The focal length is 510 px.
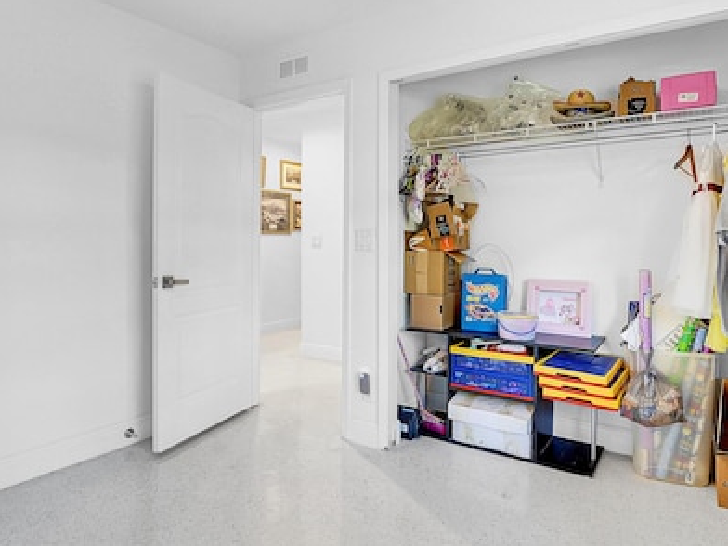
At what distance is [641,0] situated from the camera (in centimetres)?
205

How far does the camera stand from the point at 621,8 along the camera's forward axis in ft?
6.88

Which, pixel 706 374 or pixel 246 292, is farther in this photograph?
pixel 246 292

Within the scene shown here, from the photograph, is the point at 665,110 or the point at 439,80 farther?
the point at 439,80

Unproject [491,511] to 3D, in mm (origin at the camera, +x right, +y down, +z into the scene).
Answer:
(548, 1011, 2247)

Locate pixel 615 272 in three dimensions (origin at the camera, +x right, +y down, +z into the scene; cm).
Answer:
(136, -1, 274)

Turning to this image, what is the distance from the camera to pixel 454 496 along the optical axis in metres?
2.38

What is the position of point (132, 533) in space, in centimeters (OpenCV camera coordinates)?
(-91, 102, 209)

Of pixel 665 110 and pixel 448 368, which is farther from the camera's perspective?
pixel 448 368

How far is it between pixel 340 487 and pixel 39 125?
2281 mm

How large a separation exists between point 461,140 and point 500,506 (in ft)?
6.19

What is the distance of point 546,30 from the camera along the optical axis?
89.7 inches

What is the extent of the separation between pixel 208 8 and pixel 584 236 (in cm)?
244

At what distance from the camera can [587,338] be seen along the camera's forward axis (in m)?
2.74

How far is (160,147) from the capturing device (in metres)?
2.67

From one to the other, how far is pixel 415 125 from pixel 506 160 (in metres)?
0.59

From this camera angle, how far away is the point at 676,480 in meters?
2.47

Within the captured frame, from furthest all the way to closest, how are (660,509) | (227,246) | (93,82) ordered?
1. (227,246)
2. (93,82)
3. (660,509)

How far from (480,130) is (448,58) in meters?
0.50

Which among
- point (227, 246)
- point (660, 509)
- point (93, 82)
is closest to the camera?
point (660, 509)

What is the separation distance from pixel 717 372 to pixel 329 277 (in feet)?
10.6

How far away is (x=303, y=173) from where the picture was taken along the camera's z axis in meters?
5.13

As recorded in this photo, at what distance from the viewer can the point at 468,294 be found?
297 cm
